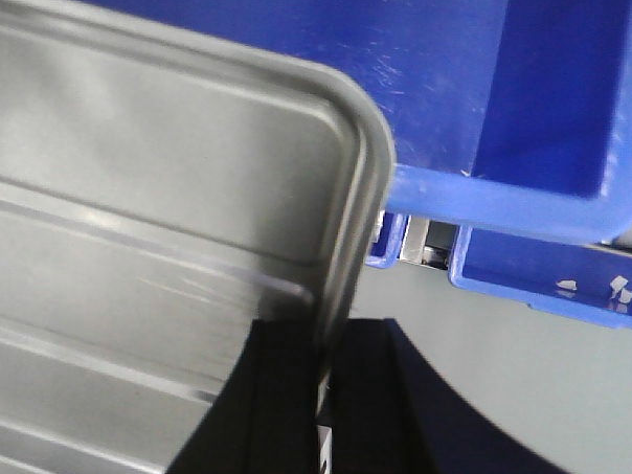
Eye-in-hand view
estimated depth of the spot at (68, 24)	11 centimeters
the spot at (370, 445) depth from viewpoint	8 centimeters
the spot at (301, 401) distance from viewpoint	8 centimeters
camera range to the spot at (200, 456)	7 centimeters
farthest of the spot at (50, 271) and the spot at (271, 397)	the spot at (50, 271)
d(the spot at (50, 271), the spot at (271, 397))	8 centimeters
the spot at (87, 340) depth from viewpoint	14 centimeters
